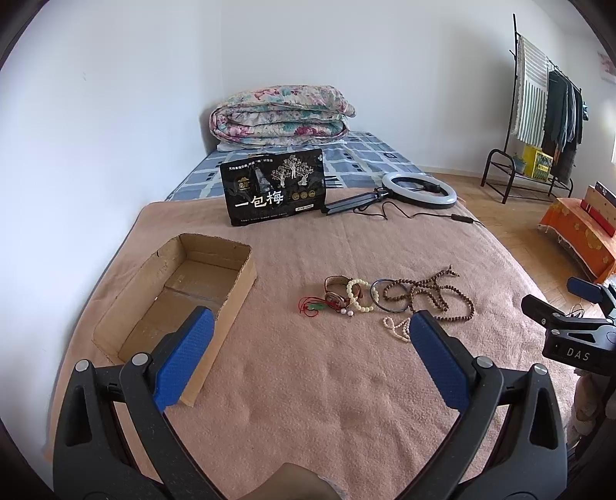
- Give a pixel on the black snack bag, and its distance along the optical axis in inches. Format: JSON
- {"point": [275, 190], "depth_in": 20.8}
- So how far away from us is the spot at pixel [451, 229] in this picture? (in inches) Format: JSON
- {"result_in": 20.6}
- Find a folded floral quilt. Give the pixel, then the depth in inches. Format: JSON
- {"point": [281, 115], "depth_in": 42.0}
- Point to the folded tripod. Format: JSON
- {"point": [354, 202]}
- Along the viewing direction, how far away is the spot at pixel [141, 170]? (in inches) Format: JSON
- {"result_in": 22.1}
